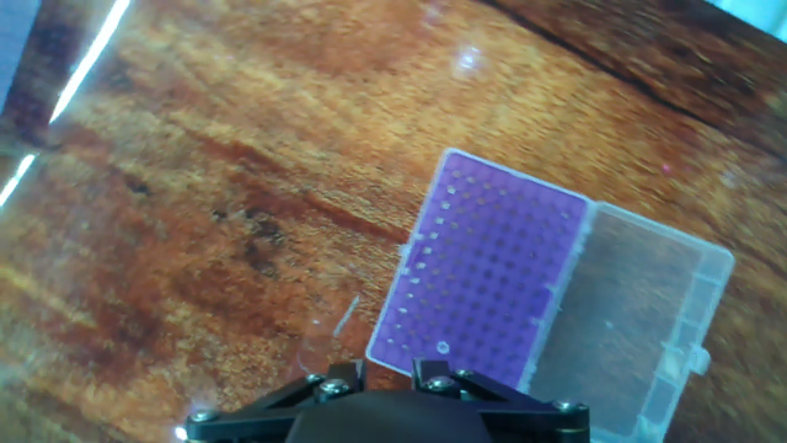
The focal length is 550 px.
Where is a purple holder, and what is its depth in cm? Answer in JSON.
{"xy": [490, 252], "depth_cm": 29.6}
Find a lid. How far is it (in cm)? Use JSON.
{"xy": [624, 352], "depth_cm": 33.2}
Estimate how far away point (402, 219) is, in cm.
34.5
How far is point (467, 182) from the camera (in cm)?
29.9
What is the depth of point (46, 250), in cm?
36.1
